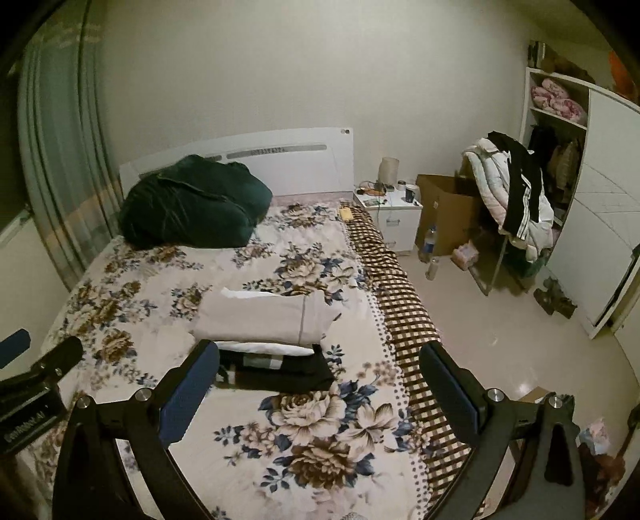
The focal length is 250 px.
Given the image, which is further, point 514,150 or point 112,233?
point 112,233

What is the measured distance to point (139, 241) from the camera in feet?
3.28

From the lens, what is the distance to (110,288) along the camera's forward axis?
80.4 centimetres

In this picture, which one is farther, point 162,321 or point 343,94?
point 343,94

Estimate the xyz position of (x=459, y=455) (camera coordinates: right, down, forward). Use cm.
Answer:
(32.8, 42.6, 38.8)

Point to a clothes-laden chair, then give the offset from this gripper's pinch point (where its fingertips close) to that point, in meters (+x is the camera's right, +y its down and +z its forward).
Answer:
(512, 203), offset (1.116, -0.436, 0.941)

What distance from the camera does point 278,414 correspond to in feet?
1.64

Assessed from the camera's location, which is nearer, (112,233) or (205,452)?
(205,452)

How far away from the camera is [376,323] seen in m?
0.70

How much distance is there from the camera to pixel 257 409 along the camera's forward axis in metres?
0.51

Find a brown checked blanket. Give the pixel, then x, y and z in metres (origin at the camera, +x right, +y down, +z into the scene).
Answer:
(400, 312), at (0.252, 0.122, 0.731)

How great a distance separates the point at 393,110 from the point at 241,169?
3.506 feet

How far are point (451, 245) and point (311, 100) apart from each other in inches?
55.78

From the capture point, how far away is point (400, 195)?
1.58 m

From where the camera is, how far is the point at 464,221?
154.3 centimetres

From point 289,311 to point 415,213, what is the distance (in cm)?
130.3

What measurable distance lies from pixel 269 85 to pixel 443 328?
1.77 m

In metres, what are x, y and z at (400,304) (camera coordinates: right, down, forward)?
(0.260, 0.102, 0.759)

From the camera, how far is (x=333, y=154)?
1465 mm
